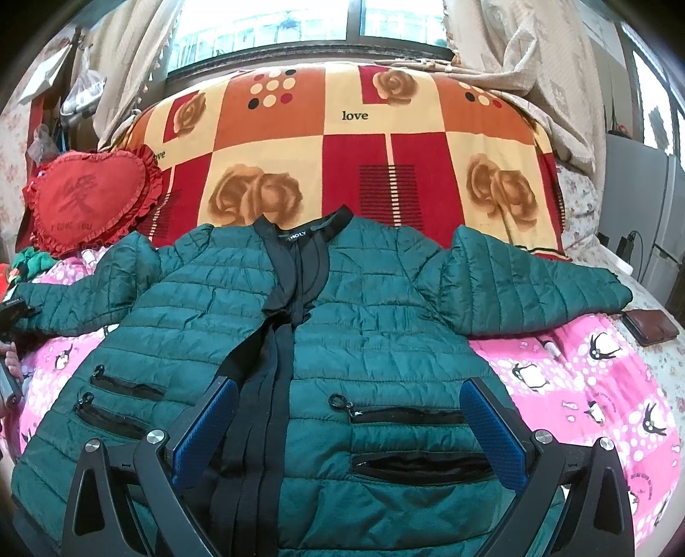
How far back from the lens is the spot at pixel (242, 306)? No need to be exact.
around 311 mm
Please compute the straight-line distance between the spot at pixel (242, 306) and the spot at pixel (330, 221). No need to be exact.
around 209 mm
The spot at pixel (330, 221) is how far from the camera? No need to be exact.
around 428 mm
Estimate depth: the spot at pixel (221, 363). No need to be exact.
around 215 mm
